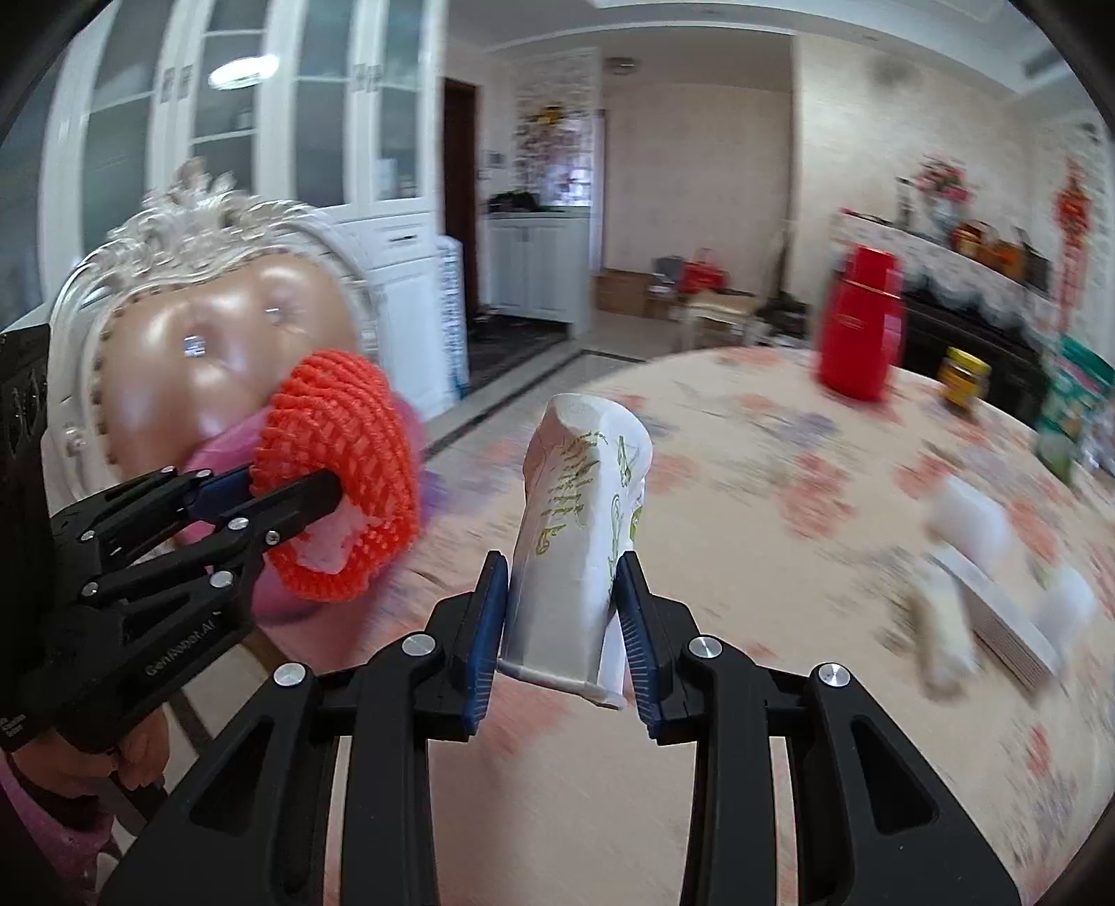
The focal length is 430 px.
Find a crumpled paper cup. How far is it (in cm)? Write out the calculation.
Position in the image: (582, 530)
Endpoints: (516, 542), (621, 554)
Size in pixels = √((621 − 516)² + (554 − 542)²) = 106 px
Real size ≈ 2.8 cm
Depth = focal length × real size / size in pixels = 430 × 2.8 / 106 = 11.4 cm
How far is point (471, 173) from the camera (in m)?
2.714
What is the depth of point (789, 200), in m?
2.845
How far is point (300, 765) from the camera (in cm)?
4.5
